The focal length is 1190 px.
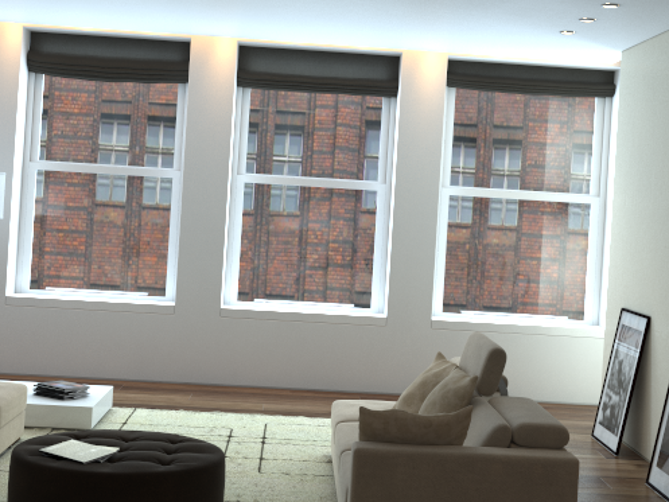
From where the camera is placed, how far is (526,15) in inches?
315

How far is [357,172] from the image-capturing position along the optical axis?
10.8m

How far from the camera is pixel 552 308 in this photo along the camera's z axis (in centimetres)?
1085

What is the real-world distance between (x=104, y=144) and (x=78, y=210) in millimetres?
630

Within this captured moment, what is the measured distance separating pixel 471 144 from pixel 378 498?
6.01 metres

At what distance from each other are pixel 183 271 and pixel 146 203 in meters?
0.76

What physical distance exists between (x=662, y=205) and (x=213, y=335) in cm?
414

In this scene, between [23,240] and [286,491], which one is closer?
[286,491]

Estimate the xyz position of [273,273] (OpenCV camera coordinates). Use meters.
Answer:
(-0.54, 0.20, 10.75)

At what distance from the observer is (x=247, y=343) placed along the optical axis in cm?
1043

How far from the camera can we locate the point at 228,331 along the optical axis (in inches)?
411

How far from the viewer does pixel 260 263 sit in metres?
10.7

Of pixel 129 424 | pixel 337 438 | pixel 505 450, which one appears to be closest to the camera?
pixel 505 450

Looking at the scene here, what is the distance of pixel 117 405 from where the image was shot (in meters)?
9.21

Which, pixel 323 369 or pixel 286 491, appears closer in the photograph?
pixel 286 491

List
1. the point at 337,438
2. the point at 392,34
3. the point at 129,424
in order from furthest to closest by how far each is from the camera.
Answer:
the point at 392,34 > the point at 129,424 > the point at 337,438

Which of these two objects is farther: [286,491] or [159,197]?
[159,197]

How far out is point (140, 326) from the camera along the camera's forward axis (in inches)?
410

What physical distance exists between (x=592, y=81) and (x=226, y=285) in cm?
379

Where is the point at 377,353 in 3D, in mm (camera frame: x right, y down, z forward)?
(379, 892, 10478)

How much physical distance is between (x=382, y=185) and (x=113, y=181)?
2405mm

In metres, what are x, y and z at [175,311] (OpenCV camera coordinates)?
(-1.37, 0.52, 10.40)

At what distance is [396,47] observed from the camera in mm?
10089
